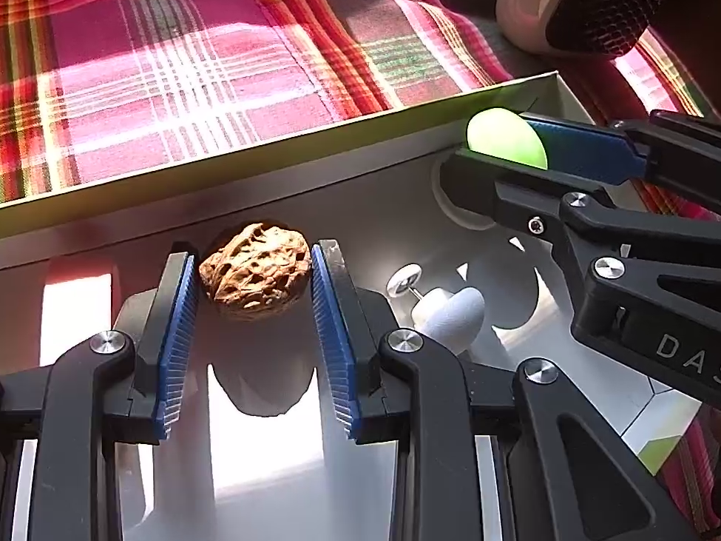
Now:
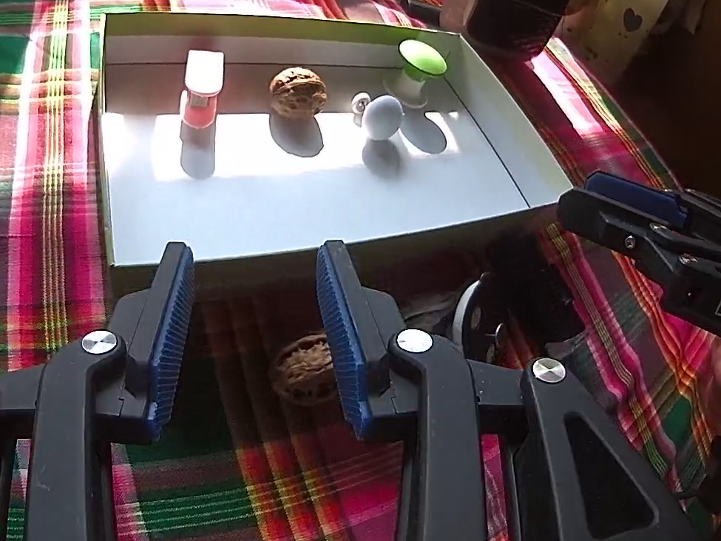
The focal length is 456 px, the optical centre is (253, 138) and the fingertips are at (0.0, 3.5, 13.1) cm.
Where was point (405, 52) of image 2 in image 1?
[477, 138]
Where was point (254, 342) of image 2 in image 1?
out of view
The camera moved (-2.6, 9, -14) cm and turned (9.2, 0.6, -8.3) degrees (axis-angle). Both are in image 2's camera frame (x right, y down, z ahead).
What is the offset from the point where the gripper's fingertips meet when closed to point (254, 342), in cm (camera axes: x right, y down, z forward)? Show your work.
Same point in image 1: out of view, so can't triangulate
Depth ≈ 16.0 cm
Right of the camera ≈ 0.0 cm
Down from the camera ≈ 7.7 cm
Offset = (right, down, depth) - fingertips = (0.0, 7.7, 16.0) - (0.0, 3.5, 13.1) = (0.0, 4.2, 2.9) cm
Would the fingertips close on that exact spot? no
